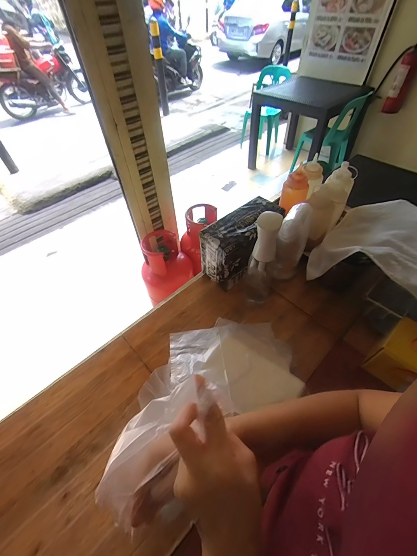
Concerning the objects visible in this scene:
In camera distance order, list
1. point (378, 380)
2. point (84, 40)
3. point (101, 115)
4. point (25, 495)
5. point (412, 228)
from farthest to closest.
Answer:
point (101, 115)
point (84, 40)
point (412, 228)
point (378, 380)
point (25, 495)

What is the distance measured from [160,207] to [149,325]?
1006 mm

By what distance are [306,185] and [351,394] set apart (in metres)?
0.569

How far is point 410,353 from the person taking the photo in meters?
0.500

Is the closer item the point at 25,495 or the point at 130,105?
the point at 25,495

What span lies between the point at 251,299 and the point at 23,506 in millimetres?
618

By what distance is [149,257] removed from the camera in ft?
4.313

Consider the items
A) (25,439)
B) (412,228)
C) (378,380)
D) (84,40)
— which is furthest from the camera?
(84,40)

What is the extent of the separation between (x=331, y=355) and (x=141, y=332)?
0.487 m

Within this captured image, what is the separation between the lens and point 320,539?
0.204 metres

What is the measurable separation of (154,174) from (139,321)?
3.122ft

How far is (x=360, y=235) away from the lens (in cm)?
67.4

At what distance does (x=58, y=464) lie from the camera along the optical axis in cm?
48.2

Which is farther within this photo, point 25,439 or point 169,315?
point 169,315

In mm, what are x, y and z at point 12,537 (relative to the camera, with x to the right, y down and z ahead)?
(-323, 429, 411)

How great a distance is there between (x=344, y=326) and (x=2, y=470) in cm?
80.2

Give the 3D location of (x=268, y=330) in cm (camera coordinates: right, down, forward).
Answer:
(15.5, 13.7, 65.0)

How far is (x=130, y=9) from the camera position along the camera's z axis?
90.7cm

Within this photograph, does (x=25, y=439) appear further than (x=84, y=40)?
No

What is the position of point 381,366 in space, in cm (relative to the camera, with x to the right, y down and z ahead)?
(37.1, 18.9, 53.5)

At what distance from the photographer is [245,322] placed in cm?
67.0

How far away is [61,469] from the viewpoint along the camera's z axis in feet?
1.567

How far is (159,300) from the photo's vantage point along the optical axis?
4.938ft
